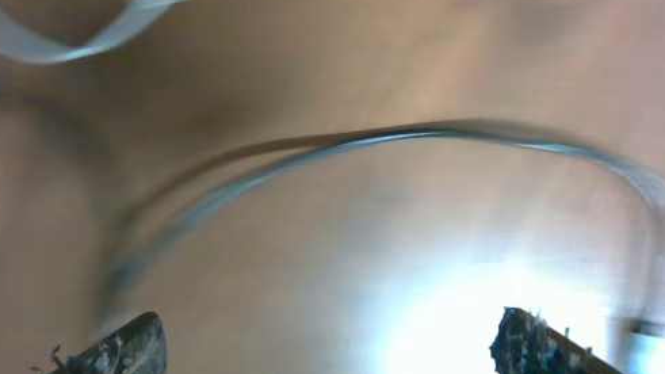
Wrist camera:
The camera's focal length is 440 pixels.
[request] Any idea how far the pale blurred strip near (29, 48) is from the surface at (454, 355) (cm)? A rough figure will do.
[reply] approx 25 cm
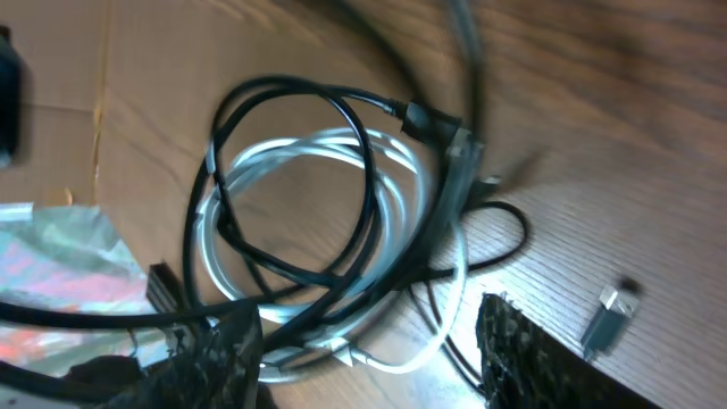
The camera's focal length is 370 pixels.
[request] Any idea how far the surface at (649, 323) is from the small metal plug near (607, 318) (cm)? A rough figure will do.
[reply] approx 2 cm
